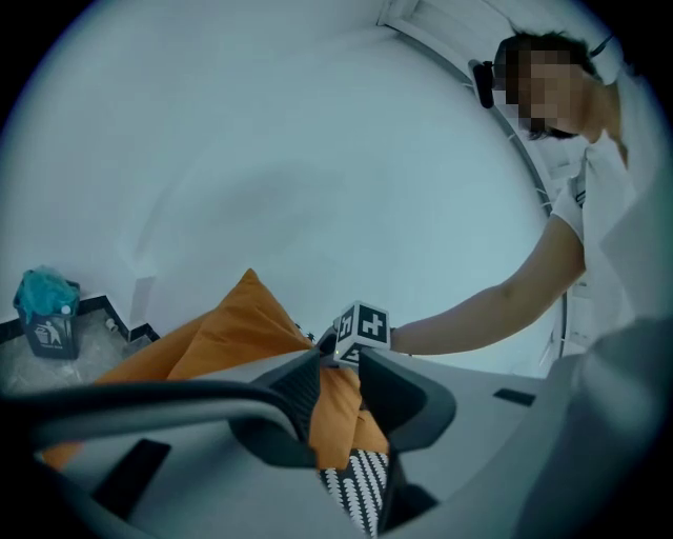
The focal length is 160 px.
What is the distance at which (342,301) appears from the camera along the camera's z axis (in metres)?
0.597

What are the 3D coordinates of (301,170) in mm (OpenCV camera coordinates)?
(-127, -368, 520)

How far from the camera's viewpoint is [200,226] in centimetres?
47.7

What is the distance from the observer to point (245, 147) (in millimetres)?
467

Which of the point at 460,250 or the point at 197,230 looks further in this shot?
the point at 460,250

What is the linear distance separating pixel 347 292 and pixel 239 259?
0.417 m

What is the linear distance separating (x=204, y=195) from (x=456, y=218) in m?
1.087

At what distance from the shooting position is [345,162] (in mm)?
542

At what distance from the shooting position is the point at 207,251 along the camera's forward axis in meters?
0.493

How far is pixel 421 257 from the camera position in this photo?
624mm

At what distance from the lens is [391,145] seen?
1.835ft

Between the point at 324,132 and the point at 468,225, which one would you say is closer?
the point at 324,132

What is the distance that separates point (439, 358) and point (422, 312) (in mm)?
329

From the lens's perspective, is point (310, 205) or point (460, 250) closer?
point (310, 205)

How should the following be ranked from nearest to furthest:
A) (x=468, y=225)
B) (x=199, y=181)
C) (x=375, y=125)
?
(x=199, y=181) < (x=375, y=125) < (x=468, y=225)

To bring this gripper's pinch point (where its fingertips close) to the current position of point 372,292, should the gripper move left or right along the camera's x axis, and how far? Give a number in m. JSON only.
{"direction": "right", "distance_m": 0.137}

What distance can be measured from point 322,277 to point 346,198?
1.006ft

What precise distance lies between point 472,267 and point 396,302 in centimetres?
47.6

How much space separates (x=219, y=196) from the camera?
0.478 m

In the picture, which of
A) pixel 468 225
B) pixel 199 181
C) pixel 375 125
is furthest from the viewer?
pixel 468 225

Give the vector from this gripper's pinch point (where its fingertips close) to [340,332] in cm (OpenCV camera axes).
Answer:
(0.0, 5.4, 15.4)

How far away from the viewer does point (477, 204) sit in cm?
64.6

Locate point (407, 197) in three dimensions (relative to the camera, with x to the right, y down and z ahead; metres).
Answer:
(0.297, -0.301, 0.591)

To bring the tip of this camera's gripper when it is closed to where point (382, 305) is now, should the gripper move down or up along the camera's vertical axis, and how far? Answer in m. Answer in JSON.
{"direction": "down", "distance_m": 0.093}

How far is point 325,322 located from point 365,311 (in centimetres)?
38.0

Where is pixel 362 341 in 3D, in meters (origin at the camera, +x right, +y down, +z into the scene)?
(0.038, 0.104, 0.216)

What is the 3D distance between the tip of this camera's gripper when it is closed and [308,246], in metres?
0.478
